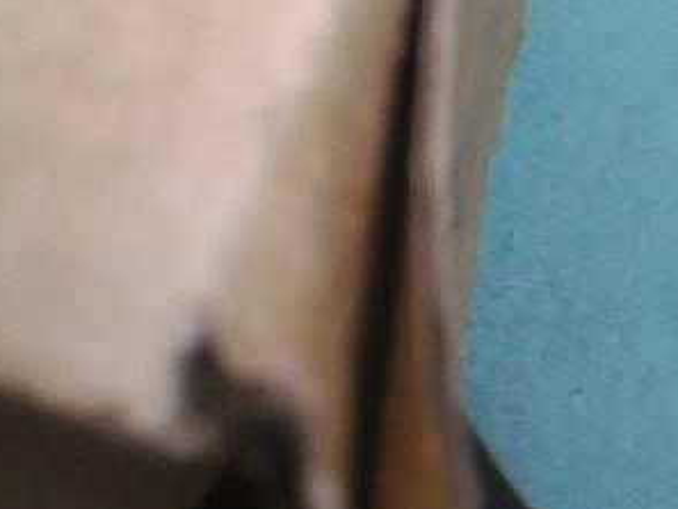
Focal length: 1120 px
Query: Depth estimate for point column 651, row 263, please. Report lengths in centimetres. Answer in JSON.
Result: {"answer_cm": 25.5}
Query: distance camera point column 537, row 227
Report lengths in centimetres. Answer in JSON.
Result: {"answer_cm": 26.0}
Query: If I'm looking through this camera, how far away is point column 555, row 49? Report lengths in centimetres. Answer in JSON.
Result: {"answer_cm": 28.0}
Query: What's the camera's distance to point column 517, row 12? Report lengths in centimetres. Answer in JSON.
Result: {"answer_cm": 28.0}
